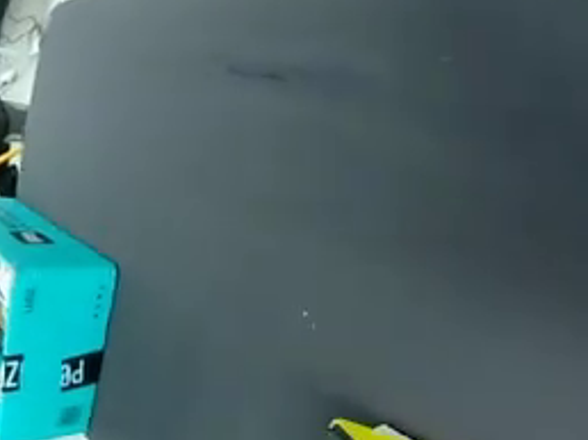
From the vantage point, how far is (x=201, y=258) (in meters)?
0.526

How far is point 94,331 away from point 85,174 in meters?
0.239

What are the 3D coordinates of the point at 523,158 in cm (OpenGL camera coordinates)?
(18.2, 4.9, -34.2)

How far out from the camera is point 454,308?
36.9 centimetres

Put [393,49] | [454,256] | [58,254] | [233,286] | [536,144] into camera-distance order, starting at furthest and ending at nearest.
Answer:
[58,254]
[233,286]
[393,49]
[454,256]
[536,144]

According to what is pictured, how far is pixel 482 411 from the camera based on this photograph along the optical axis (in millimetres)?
346

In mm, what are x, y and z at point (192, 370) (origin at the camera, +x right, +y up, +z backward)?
(-112, -174, -527)

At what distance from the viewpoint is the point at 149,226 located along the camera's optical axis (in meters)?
0.581

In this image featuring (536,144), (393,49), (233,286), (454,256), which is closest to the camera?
(536,144)

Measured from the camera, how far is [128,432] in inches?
23.18

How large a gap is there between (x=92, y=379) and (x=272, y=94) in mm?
472

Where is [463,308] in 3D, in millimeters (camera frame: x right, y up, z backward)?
(139, -66, -364)

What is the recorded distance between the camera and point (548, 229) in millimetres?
329

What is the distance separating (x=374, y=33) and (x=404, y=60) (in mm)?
40

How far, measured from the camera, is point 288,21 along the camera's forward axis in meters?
0.468

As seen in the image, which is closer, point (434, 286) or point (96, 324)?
point (434, 286)

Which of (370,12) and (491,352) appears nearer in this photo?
(491,352)

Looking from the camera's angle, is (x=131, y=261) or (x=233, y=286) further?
(x=131, y=261)

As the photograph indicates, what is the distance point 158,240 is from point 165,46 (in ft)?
0.819

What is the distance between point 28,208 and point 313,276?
594 mm

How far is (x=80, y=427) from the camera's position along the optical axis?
0.631m

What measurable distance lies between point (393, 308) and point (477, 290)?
7.7cm

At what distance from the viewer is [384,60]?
41.0 cm
